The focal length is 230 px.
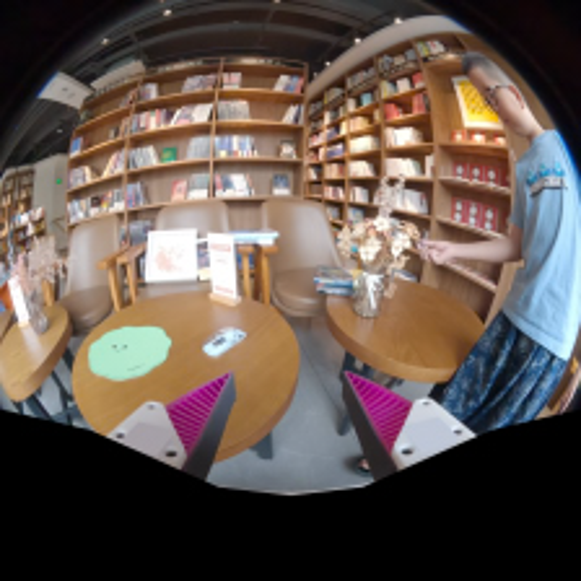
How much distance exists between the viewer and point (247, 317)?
2.046 feet

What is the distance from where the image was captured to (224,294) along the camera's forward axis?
0.700 meters

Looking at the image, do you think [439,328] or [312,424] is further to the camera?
[312,424]

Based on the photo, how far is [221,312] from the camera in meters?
0.641

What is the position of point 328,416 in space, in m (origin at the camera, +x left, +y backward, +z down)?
(-0.162, -0.865, 0.548)

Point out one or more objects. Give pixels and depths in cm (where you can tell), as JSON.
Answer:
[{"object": "person", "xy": [538, 247]}, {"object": "mouse", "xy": [226, 341], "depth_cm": 50.4}, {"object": "round wooden bench", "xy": [156, 390], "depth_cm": 34.9}, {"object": "green mat", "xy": [128, 351], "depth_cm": 42.6}]

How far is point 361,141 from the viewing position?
2.487m

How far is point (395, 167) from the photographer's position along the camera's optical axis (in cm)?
205.8

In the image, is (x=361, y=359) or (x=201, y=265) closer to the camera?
(x=361, y=359)

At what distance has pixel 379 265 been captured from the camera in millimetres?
560

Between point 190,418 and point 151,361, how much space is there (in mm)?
425

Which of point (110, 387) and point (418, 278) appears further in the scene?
point (418, 278)

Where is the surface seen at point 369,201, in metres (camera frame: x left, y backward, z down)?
(-1.128, -2.941, -1.267)

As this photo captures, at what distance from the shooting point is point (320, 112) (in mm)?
3401

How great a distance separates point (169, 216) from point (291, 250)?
767mm

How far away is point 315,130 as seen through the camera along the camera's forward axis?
12.346 ft

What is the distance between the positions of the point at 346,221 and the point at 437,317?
9.713 feet

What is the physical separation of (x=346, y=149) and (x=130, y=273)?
11.395ft
